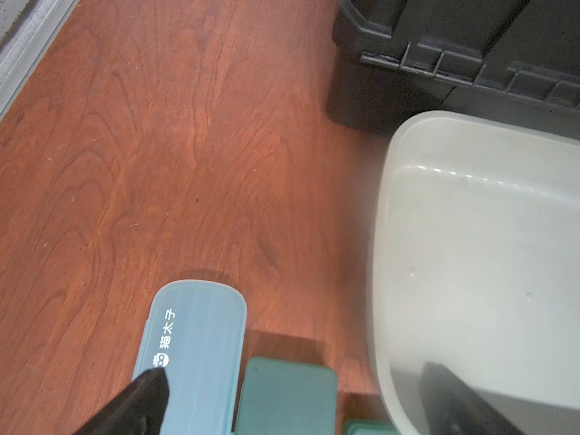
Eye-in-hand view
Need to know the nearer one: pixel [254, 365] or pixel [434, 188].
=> Pixel [254, 365].
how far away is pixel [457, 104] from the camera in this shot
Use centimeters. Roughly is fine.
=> 23 centimeters.
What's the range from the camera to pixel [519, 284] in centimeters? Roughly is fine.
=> 25 centimeters.
